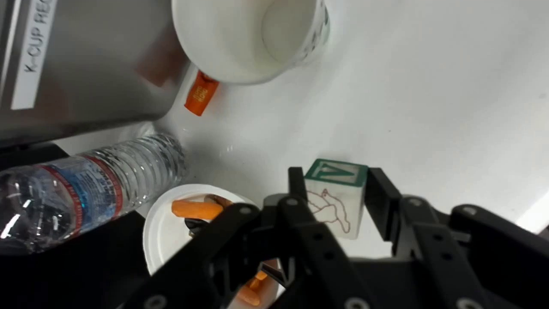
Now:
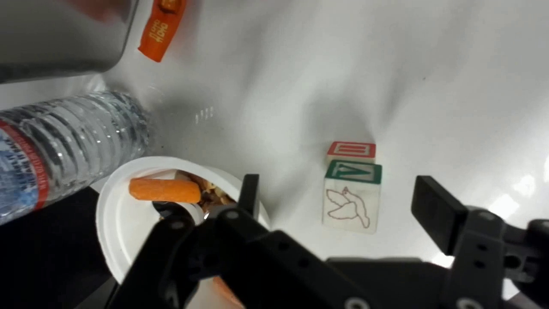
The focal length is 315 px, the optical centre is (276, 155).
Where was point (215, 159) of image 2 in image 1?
[236, 187]
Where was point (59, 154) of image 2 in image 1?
[129, 181]
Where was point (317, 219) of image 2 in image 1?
hidden
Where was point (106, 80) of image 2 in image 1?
[155, 126]
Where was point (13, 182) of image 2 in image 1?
[104, 200]
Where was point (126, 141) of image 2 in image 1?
[170, 171]
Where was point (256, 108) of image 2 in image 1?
[269, 149]
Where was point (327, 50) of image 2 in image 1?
[321, 110]
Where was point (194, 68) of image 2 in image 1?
[223, 119]
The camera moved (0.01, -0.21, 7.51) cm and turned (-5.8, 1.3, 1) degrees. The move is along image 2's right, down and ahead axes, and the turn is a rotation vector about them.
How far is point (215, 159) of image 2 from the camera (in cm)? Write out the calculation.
Same point in image 1: (236, 187)
Lens distortion: small
Without the rotation = (236, 187) rotated by (5.8, -1.3, -1) degrees = (229, 156)
Parallax in x = 229 - 215 = 14 px
Pixels from centre = 229 - 276 = -47 px
Depth = (focal length * move right - pixels from centre * move ahead) / parallax = (315 * 0.01 - (-47) * 7.51) / 14 = (3.15 - (-352.97)) / 14 = 356.12 / 14 = 25.4 cm
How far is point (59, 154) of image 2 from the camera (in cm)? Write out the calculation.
Same point in image 1: (129, 181)
Lens distortion: small
Without the rotation = (129, 181) rotated by (5.8, -1.3, -1) degrees = (121, 152)
Parallax in x = 121 - 59 = 62 px
Pixels from centre = 121 - 276 = -155 px
Depth = (focal length * move right - pixels from centre * move ahead) / parallax = (315 * 0.01 - (-155) * 7.51) / 62 = (3.15 - (-1164.05)) / 62 = 1167.2 / 62 = 18.8 cm
